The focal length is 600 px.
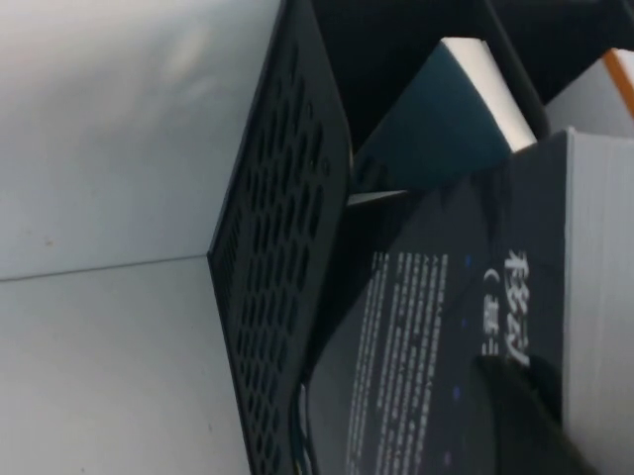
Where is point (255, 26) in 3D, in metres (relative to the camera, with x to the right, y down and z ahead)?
(-0.030, -0.114, 0.312)

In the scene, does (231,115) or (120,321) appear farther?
(120,321)

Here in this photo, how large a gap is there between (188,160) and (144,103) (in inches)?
2.50

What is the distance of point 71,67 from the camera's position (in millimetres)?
291

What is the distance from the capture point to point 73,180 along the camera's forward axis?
36.5 centimetres

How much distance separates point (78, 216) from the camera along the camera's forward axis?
0.398 metres

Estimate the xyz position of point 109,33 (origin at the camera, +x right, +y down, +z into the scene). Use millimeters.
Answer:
(-95, -99, 280)

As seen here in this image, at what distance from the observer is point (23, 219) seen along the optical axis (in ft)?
1.247

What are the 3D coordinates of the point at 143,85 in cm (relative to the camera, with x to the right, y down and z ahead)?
(-9.0, -8.4, 31.7)

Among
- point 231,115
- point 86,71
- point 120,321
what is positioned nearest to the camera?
point 86,71

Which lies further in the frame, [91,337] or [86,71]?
[91,337]

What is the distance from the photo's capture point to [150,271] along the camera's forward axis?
47.4 cm

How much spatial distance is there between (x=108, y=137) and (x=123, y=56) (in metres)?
0.060

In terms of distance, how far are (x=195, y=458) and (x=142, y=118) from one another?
0.776ft

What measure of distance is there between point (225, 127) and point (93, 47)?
0.101 metres

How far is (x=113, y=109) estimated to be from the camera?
0.325 meters

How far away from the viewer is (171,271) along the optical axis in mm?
481

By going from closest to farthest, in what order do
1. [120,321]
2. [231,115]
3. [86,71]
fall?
1. [86,71]
2. [231,115]
3. [120,321]

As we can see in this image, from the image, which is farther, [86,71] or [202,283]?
[202,283]

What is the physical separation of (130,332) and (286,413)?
17.1 centimetres

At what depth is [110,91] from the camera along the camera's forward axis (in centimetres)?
31.3

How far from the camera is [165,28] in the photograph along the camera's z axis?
0.951ft

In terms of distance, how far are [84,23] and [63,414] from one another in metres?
0.263
